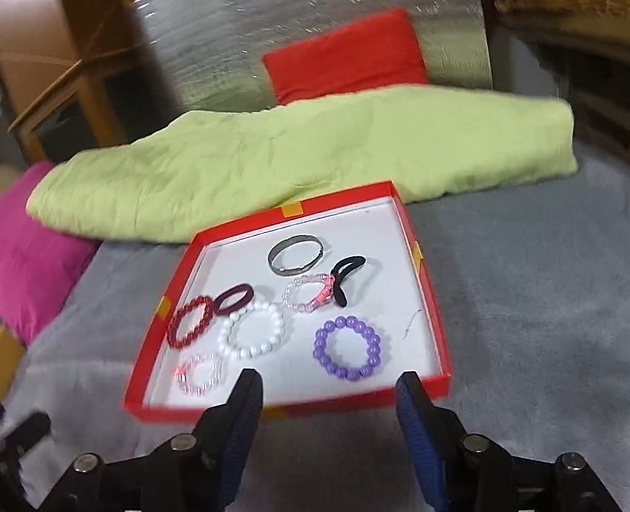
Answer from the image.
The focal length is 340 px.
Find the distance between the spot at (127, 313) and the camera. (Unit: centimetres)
40.4 centimeters
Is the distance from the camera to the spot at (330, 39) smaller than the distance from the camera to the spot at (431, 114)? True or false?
false
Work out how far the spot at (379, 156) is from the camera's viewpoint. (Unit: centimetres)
42.8 centimeters
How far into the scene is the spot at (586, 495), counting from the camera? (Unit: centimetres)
4.4 centimeters
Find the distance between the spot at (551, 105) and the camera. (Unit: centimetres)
34.4 centimeters
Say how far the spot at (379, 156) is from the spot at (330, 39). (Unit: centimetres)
57.1 centimeters
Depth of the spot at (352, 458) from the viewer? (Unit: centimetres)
19.3 centimeters
